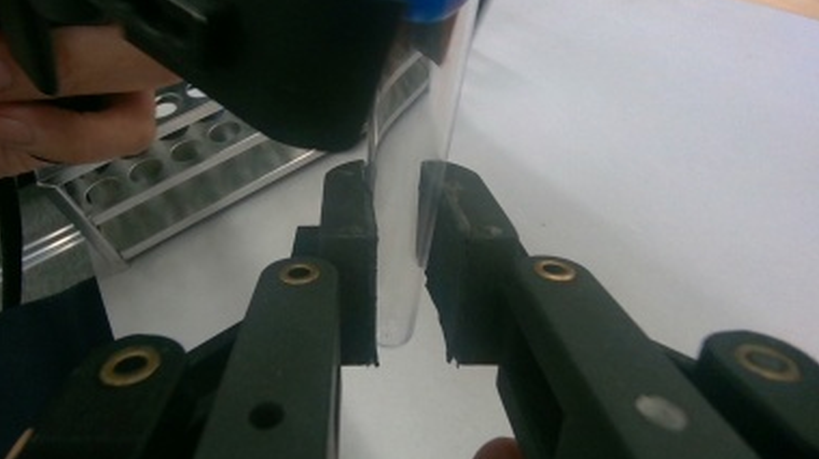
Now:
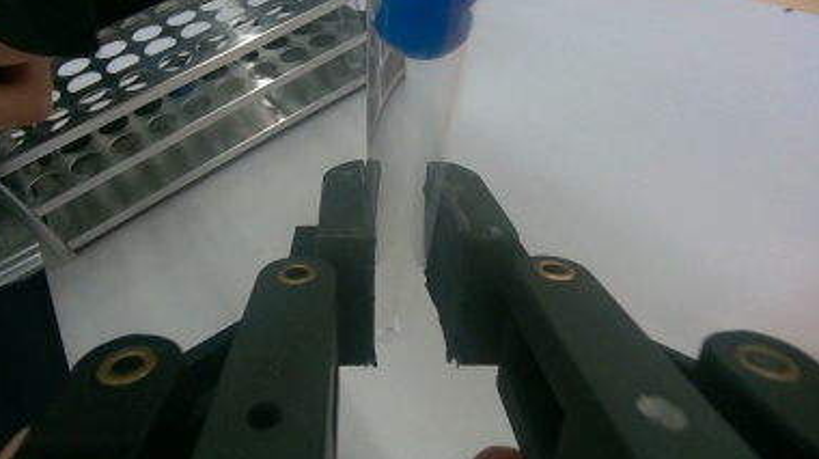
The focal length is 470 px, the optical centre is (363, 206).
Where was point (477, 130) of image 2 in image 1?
[546, 155]
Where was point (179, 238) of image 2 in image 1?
[236, 253]
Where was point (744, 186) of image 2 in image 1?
out of view
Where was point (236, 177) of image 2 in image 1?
[292, 190]
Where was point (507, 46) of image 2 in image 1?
[571, 66]
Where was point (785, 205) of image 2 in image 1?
out of view
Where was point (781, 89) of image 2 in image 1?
out of view
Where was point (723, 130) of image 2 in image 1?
out of view
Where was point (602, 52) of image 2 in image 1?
[672, 79]
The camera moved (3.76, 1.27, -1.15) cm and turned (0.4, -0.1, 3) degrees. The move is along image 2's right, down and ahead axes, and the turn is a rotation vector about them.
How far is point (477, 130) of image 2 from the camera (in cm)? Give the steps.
In image 1: (546, 155)
Lens distortion: small
Without the rotation = (546, 155) rotated by (-0.4, 0.1, -3) degrees = (544, 149)
Parallax in x = 544 - 477 = 67 px
Pixels from centre = 544 - 363 = 181 px
Depth = (focal length * move right - pixels from centre * move ahead) / parallax = (470 * 3.76 - 181 * (-1.15)) / 67 = (1767.2 - (-208.15)) / 67 = 1975.35 / 67 = 29.5 cm
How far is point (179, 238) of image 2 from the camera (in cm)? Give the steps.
In image 1: (236, 253)
Lens distortion: small
Without the rotation = (236, 253) rotated by (-0.4, 0.1, -3) degrees = (240, 263)
Parallax in x = 240 - 179 = 61 px
Pixels from centre = 240 - 363 = -123 px
Depth = (focal length * move right - pixels from centre * move ahead) / parallax = (470 * 3.76 - (-123) * (-1.15)) / 61 = (1767.2 - 141.45) / 61 = 1625.75 / 61 = 26.7 cm
